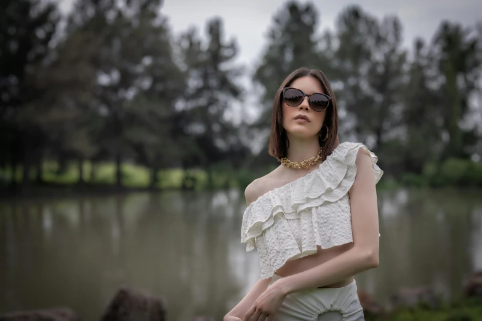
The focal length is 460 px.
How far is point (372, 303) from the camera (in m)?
5.152
